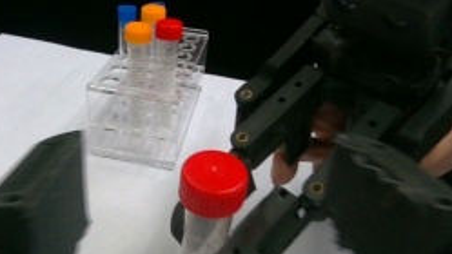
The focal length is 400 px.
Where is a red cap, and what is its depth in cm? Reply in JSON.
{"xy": [209, 191], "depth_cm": 13.8}
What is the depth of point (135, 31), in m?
0.304
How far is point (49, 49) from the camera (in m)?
0.545
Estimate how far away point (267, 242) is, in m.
0.142
